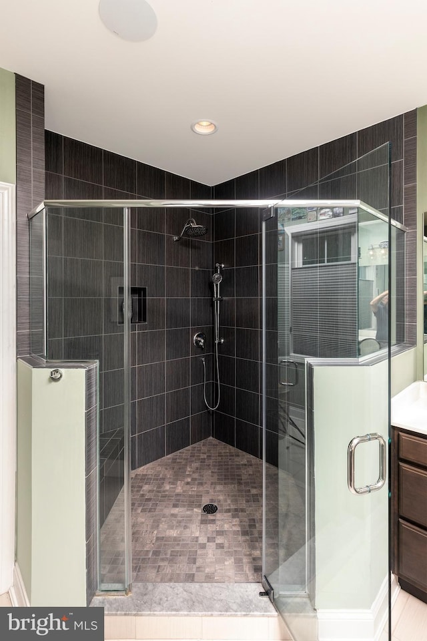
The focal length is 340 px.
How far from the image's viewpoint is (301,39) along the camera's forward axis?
57.7 inches

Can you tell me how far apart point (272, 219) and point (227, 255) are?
1.71 metres

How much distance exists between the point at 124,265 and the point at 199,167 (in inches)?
68.2

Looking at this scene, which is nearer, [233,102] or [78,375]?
[78,375]

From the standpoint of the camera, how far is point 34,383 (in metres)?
1.46

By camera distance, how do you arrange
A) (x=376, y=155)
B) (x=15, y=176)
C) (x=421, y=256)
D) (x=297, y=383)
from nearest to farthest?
(x=376, y=155) → (x=297, y=383) → (x=15, y=176) → (x=421, y=256)

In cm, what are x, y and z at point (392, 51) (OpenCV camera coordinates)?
(82, -123, 154)

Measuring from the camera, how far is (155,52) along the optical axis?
154cm

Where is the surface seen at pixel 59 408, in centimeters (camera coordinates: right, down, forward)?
(-67, 38, 145)

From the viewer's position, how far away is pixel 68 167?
7.76 feet

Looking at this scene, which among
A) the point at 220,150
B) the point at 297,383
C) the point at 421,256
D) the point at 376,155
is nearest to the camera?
the point at 376,155

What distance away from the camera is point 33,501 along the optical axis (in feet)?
4.81

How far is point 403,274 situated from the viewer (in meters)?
2.09

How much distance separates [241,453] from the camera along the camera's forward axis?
309cm

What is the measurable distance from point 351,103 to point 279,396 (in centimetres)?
174

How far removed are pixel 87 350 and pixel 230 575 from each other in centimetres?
130

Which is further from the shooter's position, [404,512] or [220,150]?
[220,150]

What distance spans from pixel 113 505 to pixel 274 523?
2.55ft

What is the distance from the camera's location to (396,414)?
71.5 inches

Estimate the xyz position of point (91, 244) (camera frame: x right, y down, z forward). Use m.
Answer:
(-0.55, -0.34, 1.51)

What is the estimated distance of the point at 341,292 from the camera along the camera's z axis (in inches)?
44.7

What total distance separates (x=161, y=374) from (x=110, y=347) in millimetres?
1497

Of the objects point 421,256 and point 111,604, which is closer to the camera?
point 111,604
